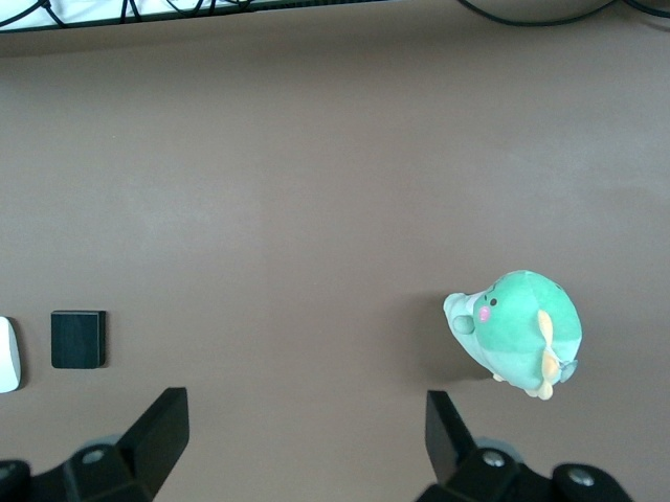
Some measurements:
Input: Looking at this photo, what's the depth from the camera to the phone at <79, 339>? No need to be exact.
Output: 59 centimetres.
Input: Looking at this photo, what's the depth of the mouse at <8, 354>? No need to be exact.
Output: 59 centimetres.
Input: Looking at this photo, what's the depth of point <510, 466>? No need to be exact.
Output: 10 centimetres.
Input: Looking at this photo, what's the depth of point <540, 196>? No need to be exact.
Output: 57 centimetres.
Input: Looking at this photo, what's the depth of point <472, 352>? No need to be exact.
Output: 52 centimetres.
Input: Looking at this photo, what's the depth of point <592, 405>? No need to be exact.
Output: 57 centimetres.
